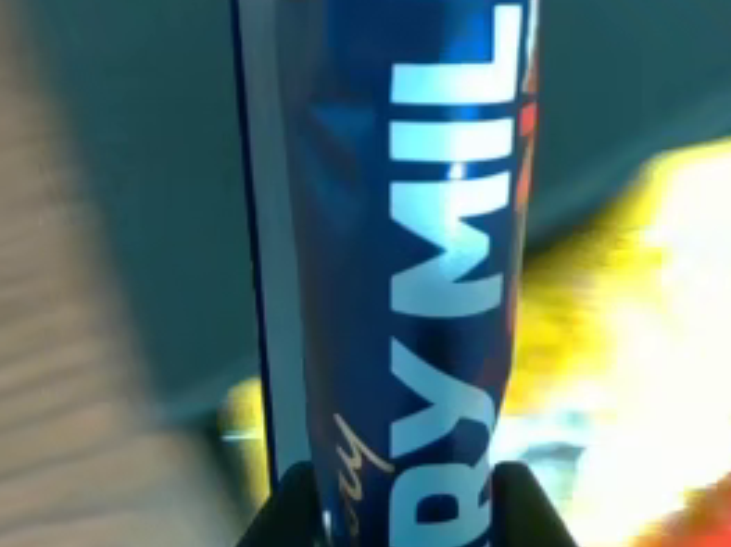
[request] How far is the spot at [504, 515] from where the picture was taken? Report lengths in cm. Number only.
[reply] 8.0
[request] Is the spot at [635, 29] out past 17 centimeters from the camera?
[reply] Yes
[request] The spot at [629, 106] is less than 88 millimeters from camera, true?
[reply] No
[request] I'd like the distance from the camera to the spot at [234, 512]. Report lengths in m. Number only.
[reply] 0.273
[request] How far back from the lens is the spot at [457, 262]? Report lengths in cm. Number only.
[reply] 6.7
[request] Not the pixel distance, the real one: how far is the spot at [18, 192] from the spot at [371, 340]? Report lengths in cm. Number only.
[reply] 24.6
